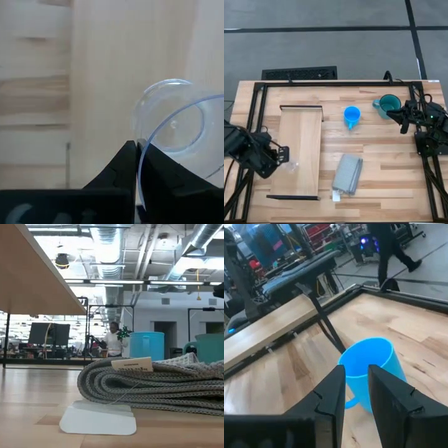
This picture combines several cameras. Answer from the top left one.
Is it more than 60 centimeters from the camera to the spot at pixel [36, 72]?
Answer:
No.
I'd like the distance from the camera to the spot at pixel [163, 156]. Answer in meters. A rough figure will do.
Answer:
About 0.08 meters.
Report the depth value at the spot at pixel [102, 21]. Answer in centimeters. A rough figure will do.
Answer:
About 16 centimeters.
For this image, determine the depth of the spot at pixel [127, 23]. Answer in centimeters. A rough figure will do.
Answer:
About 17 centimeters.
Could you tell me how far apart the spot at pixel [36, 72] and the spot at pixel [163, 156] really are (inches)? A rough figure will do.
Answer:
About 11 inches.
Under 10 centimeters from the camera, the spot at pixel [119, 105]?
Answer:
No.
